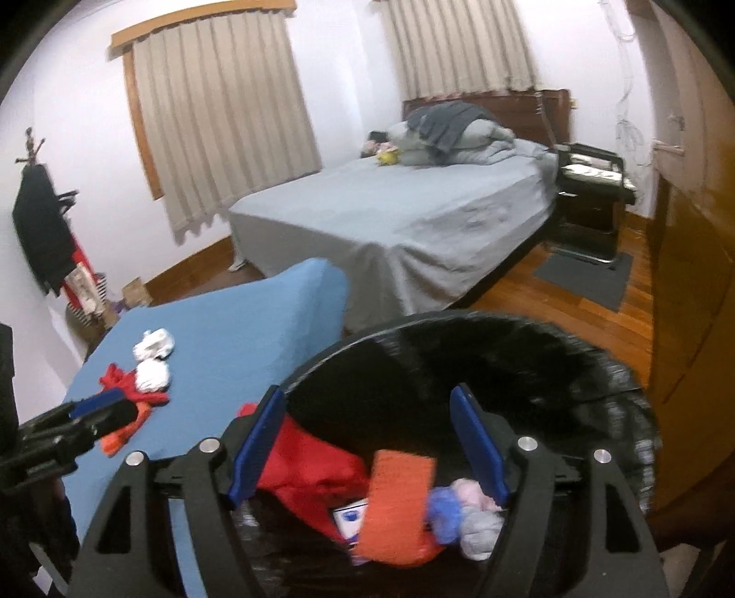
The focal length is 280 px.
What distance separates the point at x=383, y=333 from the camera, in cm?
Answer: 29.7 cm from the camera.
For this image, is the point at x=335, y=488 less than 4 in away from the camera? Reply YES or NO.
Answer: NO
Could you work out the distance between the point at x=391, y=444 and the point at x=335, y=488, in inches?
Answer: They're about 3.6 in apart.
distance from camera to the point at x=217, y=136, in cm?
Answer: I'd estimate 183.3 cm.
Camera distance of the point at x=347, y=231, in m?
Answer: Approximately 0.811 m.
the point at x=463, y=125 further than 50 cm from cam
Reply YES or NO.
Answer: YES
